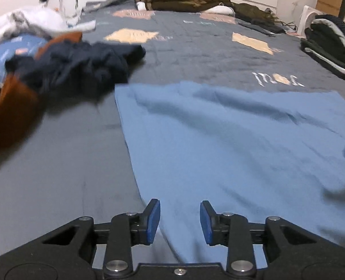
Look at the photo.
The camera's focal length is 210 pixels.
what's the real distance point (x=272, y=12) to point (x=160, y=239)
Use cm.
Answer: 206.3 centimetres
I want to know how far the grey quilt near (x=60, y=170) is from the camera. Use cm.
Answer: 29.2 centimetres
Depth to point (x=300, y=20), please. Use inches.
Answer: 60.0 inches
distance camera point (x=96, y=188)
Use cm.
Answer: 27.6 centimetres
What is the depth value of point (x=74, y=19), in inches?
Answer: 44.1 inches
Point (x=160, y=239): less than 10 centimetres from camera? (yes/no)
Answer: no
